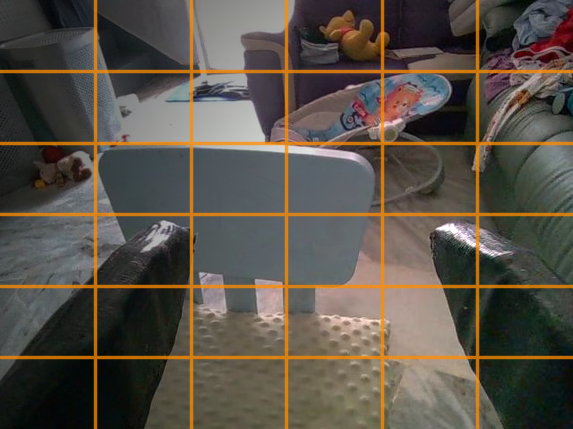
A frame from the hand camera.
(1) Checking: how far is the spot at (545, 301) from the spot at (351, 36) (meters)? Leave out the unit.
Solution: 1.804
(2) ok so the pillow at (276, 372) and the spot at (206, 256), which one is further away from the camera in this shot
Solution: spot at (206, 256)
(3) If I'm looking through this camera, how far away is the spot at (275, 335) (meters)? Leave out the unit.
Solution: 0.502
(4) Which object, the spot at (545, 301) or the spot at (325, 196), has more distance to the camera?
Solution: spot at (325, 196)
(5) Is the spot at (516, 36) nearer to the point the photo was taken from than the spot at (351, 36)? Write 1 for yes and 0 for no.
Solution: 1
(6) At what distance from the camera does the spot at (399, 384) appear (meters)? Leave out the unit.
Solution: 0.865
